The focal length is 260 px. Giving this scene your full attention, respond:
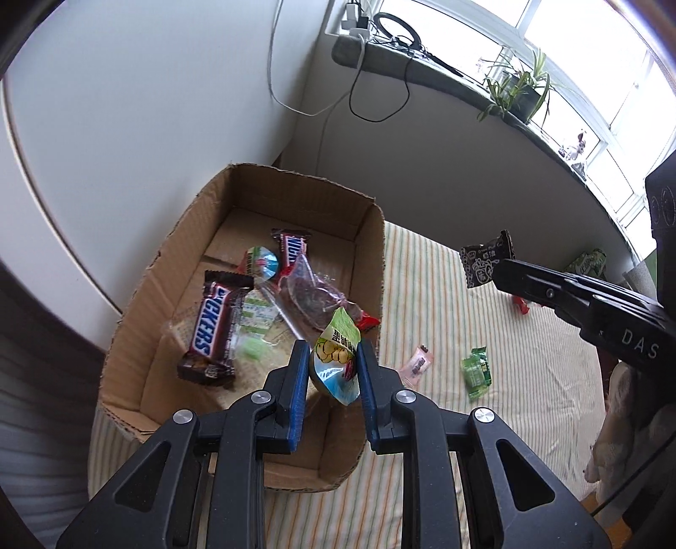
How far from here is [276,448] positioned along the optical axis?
0.213 ft

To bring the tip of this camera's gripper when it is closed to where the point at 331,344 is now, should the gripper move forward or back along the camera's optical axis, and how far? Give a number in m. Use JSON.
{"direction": "back", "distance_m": 0.026}

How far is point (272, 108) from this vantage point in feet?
1.28

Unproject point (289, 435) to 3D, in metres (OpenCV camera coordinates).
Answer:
(-0.013, 0.046, 0.067)

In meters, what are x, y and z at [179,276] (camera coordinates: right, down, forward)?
(-0.136, -0.004, 0.202)

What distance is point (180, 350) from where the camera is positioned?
6.25 inches

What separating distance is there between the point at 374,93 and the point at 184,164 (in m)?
0.49

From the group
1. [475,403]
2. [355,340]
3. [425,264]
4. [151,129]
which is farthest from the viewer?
[425,264]

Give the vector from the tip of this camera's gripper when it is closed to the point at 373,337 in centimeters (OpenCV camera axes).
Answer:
(2.9, 0.5, 4.9)

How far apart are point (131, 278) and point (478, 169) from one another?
766 mm

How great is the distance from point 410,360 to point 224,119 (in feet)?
1.13

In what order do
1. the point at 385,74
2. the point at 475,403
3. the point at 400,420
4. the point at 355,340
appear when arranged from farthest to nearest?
the point at 385,74, the point at 475,403, the point at 355,340, the point at 400,420

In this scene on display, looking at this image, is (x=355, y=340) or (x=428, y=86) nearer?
(x=355, y=340)

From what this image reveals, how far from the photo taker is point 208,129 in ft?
0.76

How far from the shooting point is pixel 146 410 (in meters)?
0.15

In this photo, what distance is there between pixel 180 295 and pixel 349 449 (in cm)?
19.0

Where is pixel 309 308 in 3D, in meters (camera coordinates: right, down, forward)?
(-0.017, 0.021, 0.189)

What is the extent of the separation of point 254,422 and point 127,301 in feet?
0.67

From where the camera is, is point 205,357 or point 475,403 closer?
point 205,357

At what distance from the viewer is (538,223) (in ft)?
2.14

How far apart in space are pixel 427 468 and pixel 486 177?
75.5 cm

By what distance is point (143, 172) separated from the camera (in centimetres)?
15.7

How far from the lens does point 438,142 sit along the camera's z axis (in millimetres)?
557

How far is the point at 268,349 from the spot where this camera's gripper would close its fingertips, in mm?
60

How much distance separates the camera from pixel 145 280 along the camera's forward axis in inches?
5.98

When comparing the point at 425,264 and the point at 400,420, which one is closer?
the point at 400,420

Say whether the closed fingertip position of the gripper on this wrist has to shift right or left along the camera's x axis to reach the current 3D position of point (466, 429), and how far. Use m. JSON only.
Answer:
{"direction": "right", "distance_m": 0.040}
